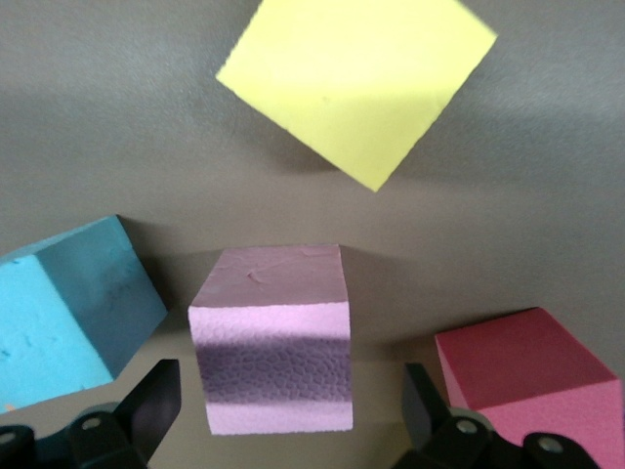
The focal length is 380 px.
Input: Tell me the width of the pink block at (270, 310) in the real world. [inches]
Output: ~2.2 inches
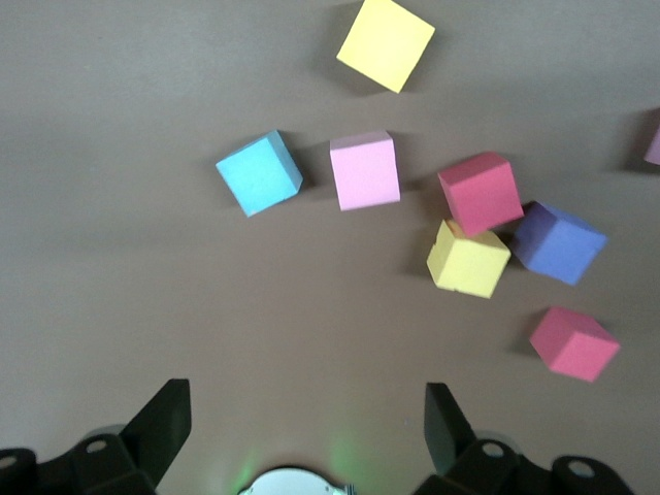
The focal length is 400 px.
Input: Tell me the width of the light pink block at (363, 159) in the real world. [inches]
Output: ~2.3 inches
